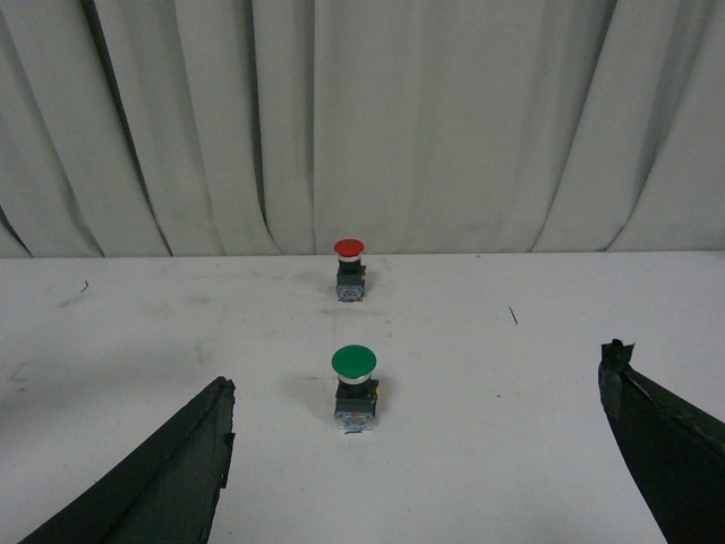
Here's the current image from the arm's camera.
**Give me the depth of the point at (442, 308).**
57.9 centimetres

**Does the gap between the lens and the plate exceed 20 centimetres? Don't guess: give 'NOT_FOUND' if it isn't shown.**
NOT_FOUND

**Find the depth of the point at (276, 77).**
53.6 centimetres

**The point at (241, 231) vs the green-capped switch: is the first one farther from the camera? Don't guess: give 'NOT_FOUND' if it isn't shown.**
Yes

